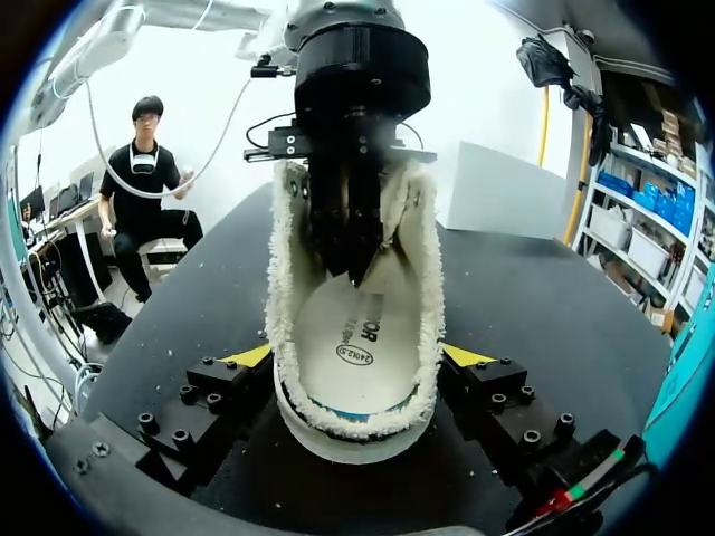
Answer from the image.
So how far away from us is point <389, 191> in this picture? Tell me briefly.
Looks like 16.0 centimetres.

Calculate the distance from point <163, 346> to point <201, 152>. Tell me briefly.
Looks like 157.9 centimetres.

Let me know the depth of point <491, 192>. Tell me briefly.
Around 32.4 centimetres.

